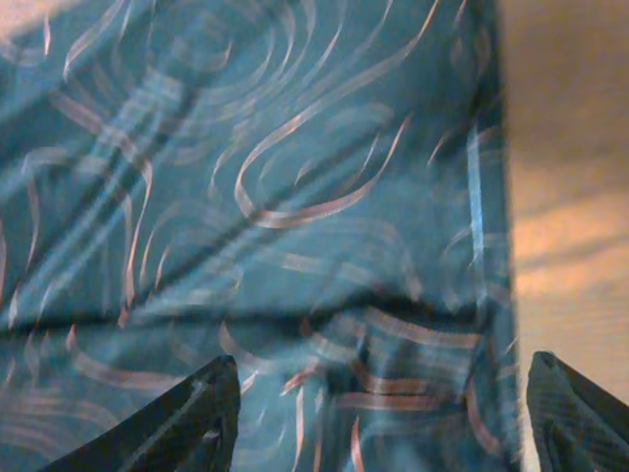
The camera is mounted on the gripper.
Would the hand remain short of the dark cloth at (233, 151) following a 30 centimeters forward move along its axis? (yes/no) no
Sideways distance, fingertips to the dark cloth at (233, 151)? Approximately 3.1 inches left.
